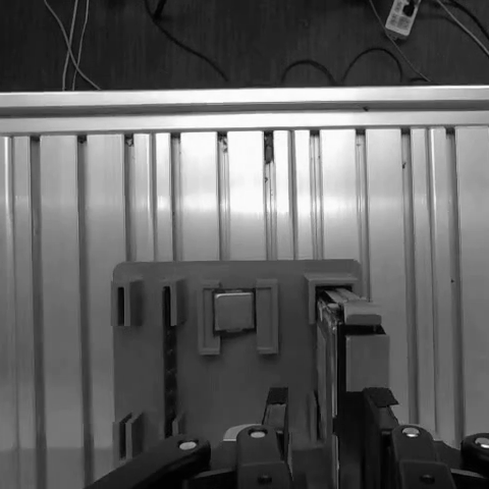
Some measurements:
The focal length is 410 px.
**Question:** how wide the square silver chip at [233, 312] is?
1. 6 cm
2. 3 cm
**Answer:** 2

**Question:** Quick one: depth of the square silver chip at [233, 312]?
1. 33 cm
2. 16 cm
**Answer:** 1

